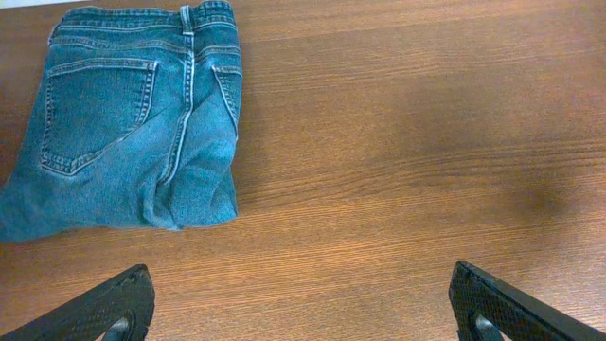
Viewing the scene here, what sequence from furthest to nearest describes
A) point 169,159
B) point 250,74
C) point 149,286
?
point 250,74
point 169,159
point 149,286

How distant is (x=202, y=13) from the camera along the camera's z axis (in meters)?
0.435

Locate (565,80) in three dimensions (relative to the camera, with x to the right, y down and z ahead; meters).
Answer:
(0.378, -0.130, 0.438)

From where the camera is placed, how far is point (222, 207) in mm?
315

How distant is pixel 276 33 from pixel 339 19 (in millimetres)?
106

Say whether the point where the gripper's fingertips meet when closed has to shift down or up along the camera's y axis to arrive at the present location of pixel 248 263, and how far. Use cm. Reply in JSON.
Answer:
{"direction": "down", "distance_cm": 6.8}

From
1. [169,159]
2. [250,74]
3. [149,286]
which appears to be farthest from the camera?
[250,74]

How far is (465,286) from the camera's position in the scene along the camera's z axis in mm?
87

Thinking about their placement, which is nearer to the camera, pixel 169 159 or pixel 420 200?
pixel 169 159

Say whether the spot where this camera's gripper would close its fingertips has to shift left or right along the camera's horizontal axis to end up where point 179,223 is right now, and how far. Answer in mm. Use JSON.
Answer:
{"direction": "left", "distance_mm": 123}

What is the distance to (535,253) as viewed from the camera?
1.108 ft

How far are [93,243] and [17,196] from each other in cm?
8.6

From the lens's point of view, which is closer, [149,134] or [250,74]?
[149,134]

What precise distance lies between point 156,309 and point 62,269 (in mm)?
120

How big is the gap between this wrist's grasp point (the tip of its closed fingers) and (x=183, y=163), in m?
0.242

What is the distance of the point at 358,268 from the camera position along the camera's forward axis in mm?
335

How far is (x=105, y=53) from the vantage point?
0.380m

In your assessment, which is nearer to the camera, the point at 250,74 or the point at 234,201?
the point at 234,201

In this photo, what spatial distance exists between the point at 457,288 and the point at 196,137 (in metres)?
0.297

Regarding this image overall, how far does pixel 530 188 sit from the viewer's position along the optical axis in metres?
0.370

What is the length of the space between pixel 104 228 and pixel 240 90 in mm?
238

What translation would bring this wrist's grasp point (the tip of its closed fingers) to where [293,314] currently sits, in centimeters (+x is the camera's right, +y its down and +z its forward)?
(-1.0, 11.4, 22.2)

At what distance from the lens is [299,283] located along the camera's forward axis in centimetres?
32.9

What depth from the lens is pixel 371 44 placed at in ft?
1.555

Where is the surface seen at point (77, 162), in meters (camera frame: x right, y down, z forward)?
(-0.241, -0.010, 0.324)

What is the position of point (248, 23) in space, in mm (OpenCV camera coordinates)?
(-89, -241, 498)

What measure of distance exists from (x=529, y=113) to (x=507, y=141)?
0.062 metres
